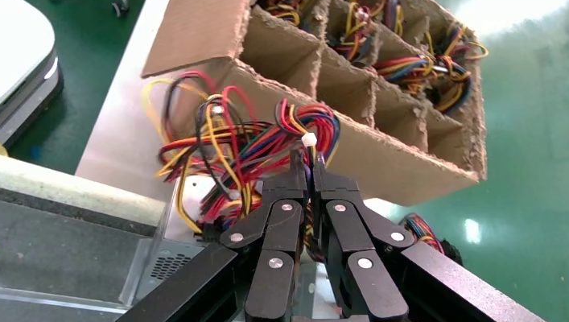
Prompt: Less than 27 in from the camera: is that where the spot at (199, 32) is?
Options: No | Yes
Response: Yes

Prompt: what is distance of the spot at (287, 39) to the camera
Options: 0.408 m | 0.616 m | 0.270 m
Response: 0.408 m

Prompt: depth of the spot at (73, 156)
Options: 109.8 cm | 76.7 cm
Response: 109.8 cm

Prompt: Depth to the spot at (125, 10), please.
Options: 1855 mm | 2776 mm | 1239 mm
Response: 1239 mm

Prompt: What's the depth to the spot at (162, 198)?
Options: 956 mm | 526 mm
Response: 526 mm

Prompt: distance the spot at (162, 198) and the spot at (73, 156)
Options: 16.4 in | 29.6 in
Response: 29.6 in

